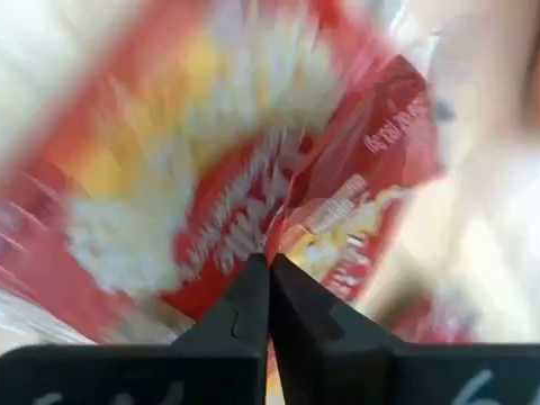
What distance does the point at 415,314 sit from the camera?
21.0 centimetres

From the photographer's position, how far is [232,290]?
0.258 feet

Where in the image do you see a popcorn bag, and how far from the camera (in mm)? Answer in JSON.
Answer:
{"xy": [206, 214], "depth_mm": 131}

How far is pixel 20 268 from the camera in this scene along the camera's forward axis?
114mm

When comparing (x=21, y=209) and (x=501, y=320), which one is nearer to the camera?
(x=21, y=209)

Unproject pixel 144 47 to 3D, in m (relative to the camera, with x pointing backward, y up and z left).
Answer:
(-0.111, 0.048, 0.039)

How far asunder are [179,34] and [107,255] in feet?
0.257

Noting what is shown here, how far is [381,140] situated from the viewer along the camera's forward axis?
145mm

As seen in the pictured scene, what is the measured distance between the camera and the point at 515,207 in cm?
21.3

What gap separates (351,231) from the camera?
15.5cm

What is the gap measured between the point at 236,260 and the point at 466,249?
0.142 metres

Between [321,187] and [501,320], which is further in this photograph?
[501,320]

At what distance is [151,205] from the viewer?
12.5 cm

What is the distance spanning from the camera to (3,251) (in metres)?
0.112

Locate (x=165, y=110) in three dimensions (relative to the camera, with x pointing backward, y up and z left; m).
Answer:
(-0.118, 0.030, 0.035)

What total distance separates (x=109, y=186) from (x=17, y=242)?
35 mm

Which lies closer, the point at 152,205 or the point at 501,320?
the point at 152,205
